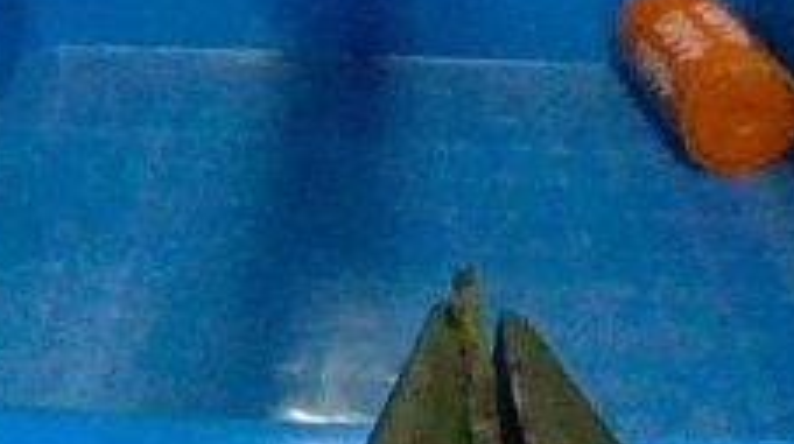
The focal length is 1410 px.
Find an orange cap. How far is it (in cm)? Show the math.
Pixel: (729, 96)
Endpoints: (665, 113), (749, 34)
Apparent size = sqrt((749 - 665)^2 + (113 - 34)^2) = 115 px
True size ≈ 4.2 cm
Depth = focal length * true size / apparent size = 1410 * 4.2 / 115 = 51.5 cm
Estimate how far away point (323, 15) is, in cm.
56.6
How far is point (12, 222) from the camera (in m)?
0.47
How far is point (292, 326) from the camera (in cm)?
42.5
